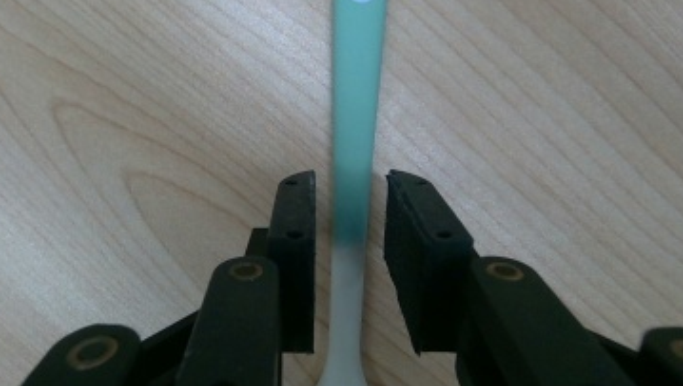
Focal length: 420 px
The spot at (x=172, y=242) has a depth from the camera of 0.116 meters.
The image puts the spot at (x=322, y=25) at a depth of 0.114 meters.
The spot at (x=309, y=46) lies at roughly 0.115 meters from the camera.
